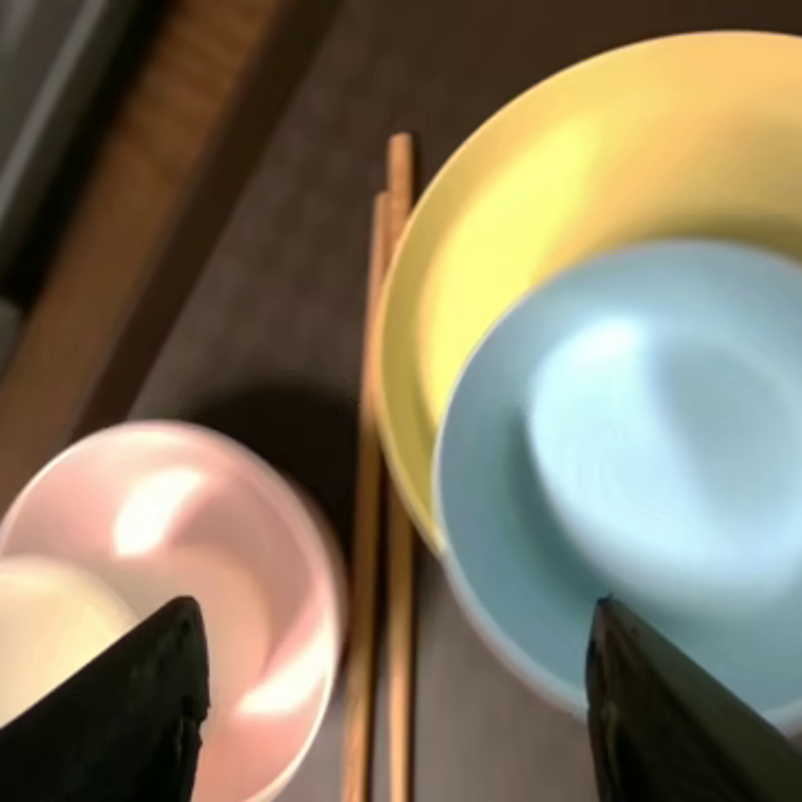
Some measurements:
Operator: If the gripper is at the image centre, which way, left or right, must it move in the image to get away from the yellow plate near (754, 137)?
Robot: left
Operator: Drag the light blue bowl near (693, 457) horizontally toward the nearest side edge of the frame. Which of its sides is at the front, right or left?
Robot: right
